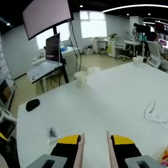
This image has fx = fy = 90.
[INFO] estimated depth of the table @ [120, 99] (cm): 41.2
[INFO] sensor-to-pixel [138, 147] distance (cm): 19.6
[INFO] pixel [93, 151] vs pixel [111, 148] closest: pixel [111, 148]
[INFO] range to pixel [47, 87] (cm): 225.1
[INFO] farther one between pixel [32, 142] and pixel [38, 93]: pixel [38, 93]
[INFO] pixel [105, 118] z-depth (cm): 33.2
